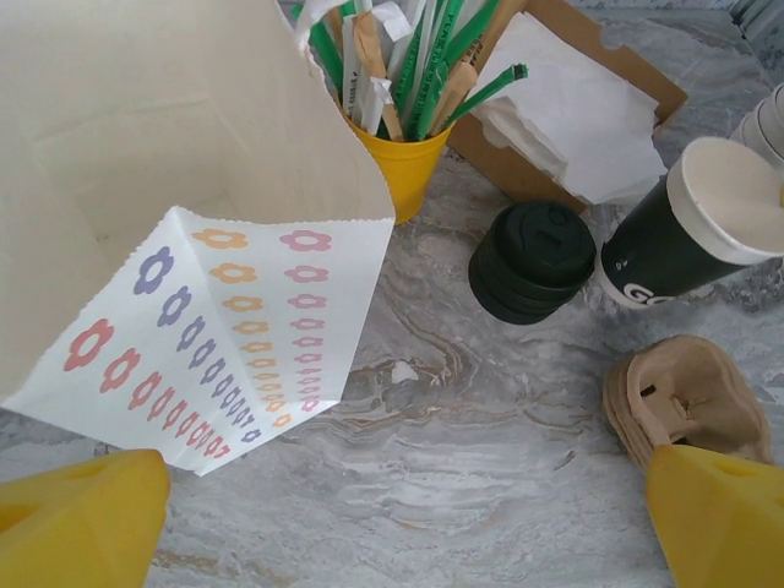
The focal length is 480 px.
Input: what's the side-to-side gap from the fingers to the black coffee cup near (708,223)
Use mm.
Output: Should be 176 millimeters to the right.
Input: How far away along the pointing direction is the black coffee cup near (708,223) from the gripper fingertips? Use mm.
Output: 199 millimeters ahead.
